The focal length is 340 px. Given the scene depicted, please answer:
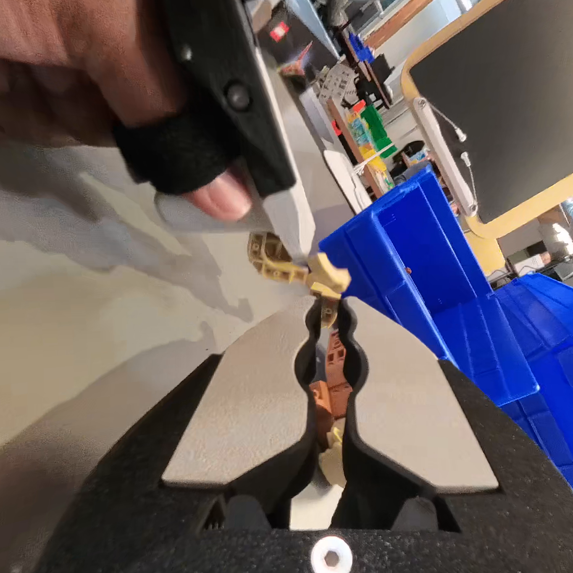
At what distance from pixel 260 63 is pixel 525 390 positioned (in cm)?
30.3

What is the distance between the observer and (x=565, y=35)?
0.53 metres

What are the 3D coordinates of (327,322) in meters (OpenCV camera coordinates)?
(0.019, 0.017, 0.142)

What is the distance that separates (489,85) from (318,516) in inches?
26.10

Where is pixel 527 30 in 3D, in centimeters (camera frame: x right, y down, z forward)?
(38.0, -39.2, 52.8)

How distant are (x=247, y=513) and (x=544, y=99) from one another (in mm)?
732

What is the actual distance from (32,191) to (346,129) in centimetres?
173.6

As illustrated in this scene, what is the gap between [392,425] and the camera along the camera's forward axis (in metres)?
0.07

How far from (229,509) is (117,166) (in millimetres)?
183

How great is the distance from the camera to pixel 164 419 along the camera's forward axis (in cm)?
7.7

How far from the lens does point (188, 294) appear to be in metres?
0.18

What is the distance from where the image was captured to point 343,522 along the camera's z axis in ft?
0.58

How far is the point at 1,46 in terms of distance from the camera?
0.327ft

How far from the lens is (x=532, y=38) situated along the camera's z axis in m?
0.53

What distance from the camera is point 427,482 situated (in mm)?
57

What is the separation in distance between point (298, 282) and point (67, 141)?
0.577 ft

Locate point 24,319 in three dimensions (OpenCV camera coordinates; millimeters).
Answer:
(-84, 13, 124)

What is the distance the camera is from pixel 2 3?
93mm
